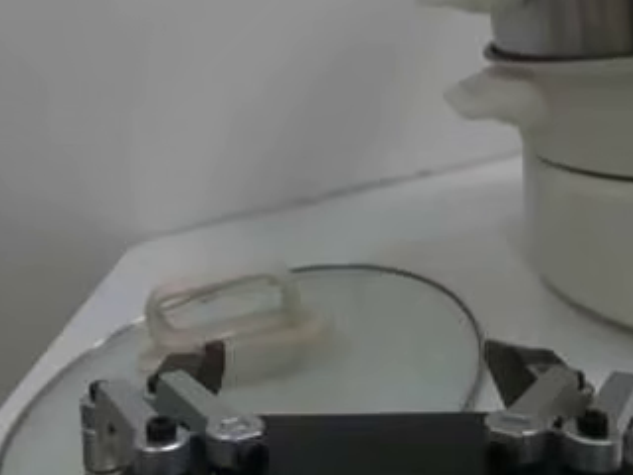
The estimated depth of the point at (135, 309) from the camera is 530 millimeters.
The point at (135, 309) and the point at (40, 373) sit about 92 millimeters from each other.
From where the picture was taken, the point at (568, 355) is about 335 millimeters away.
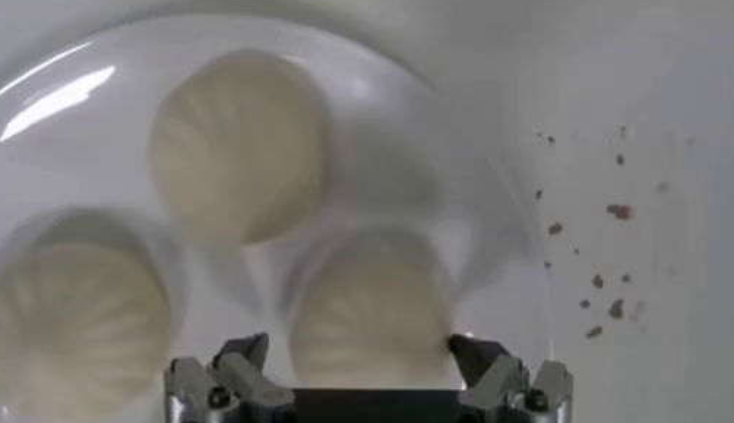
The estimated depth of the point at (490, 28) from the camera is 269 millimeters.
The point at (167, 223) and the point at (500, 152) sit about 177 millimeters from each other.
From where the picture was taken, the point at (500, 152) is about 268 millimeters away.
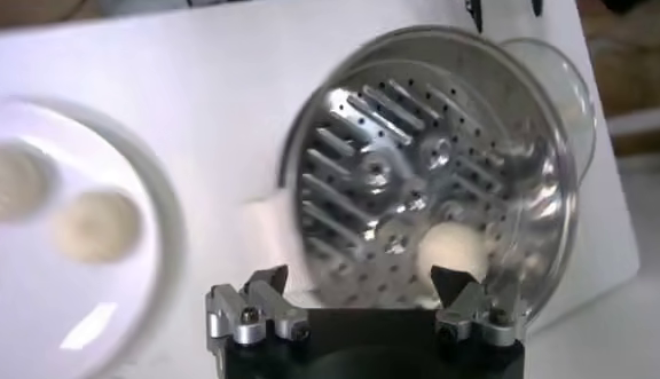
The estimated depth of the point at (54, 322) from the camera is 421 millimeters.
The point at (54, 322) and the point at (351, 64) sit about 416 millimeters from each other.
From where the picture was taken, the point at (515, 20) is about 634 millimeters away.
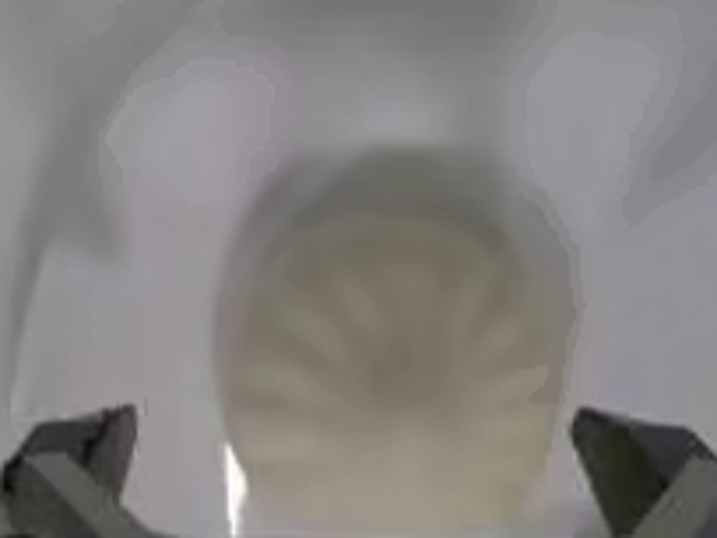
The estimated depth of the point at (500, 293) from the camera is 261 millimeters.
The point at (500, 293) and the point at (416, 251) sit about 22 millimeters from each other.
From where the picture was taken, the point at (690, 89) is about 288 millimeters away.
